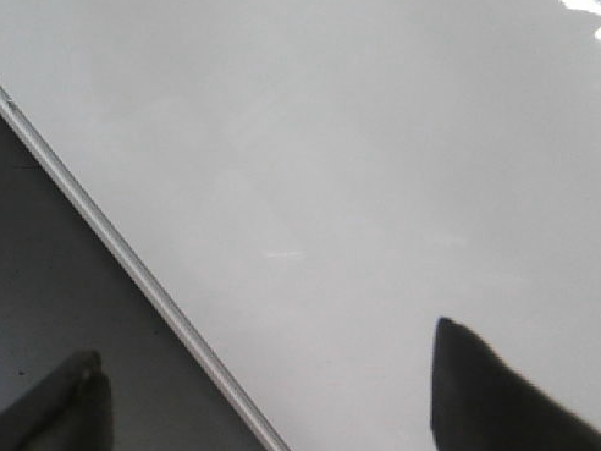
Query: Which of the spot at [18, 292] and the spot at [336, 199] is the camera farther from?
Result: spot at [18, 292]
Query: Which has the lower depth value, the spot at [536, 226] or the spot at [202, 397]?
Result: spot at [536, 226]
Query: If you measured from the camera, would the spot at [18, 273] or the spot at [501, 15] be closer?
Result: spot at [501, 15]
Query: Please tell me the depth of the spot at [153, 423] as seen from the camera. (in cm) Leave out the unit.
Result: 109.3
